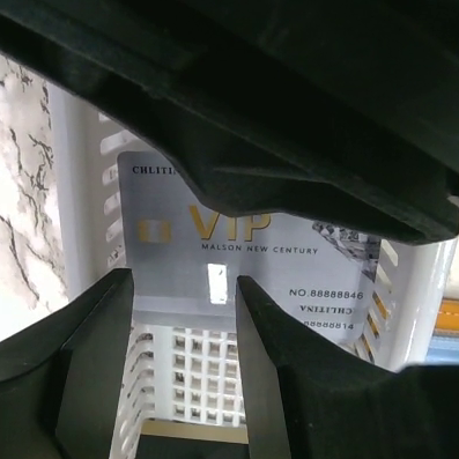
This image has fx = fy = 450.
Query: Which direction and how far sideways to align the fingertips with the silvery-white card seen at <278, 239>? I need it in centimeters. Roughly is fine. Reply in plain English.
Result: I need to move sideways to line up with the silvery-white card seen at <278, 239>, and the move is 3 centimeters right.
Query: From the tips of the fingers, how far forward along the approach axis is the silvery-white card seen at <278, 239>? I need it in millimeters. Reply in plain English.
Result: The gripper's remaining advance to be level with the silvery-white card seen at <278, 239> is 15 millimeters.
